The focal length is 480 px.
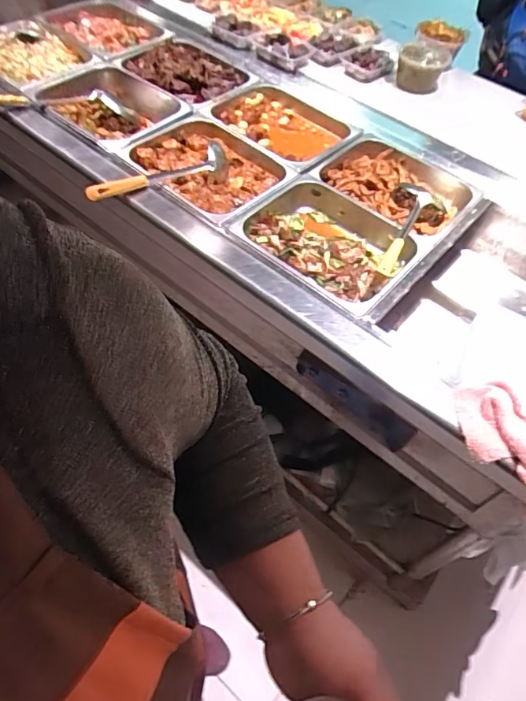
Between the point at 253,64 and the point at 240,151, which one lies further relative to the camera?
the point at 253,64

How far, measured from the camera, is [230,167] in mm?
1070

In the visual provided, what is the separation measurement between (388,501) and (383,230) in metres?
0.625

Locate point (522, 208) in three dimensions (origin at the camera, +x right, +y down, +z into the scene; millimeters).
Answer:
(596, -326, 1107)

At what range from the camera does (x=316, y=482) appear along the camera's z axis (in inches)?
47.58

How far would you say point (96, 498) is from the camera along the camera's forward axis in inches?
7.75

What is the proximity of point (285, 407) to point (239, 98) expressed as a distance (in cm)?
76.8

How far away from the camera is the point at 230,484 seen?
0.390 metres

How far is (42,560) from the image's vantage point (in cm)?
17.7

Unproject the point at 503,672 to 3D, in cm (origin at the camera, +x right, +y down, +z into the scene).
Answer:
(60.7, 81.1, 121.6)

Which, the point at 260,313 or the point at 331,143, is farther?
the point at 331,143

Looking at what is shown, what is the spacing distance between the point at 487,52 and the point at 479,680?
1.756 metres

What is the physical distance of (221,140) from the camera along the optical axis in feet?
3.478

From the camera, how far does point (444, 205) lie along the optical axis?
1074 mm

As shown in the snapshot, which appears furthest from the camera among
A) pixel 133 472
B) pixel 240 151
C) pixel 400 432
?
pixel 240 151

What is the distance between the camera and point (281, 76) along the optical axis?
3.854ft

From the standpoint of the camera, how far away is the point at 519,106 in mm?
1237

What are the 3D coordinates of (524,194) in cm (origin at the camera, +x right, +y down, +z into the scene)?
(60.4, -36.1, 111.3)

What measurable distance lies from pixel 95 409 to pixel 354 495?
106.8cm

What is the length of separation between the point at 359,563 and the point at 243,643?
350 millimetres

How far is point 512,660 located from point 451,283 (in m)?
0.977

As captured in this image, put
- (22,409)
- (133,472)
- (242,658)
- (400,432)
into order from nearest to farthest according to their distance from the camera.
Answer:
(22,409)
(133,472)
(400,432)
(242,658)

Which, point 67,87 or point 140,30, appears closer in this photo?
point 67,87
